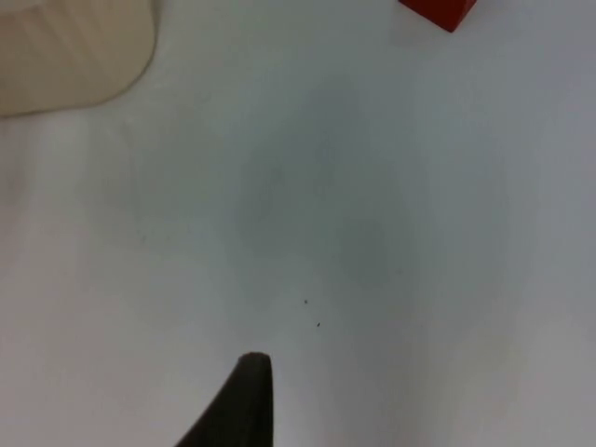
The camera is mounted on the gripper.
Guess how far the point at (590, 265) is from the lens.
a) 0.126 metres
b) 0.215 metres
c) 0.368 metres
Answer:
c) 0.368 metres
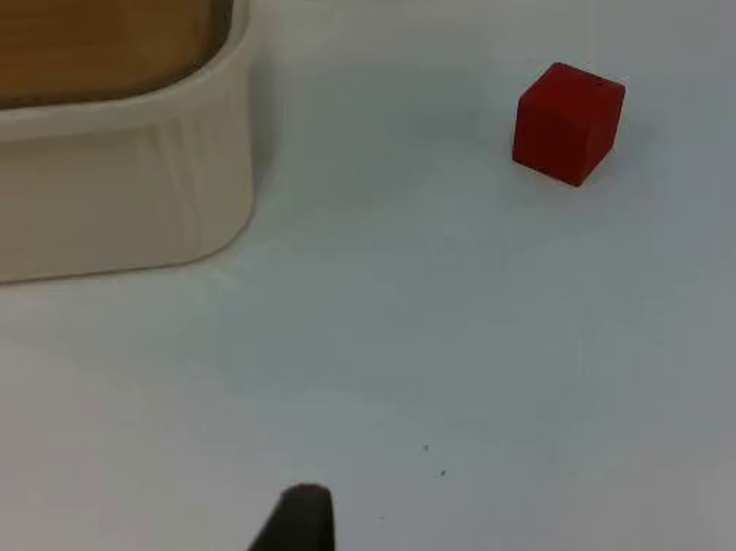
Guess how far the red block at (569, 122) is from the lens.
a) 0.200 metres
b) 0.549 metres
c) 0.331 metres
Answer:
b) 0.549 metres
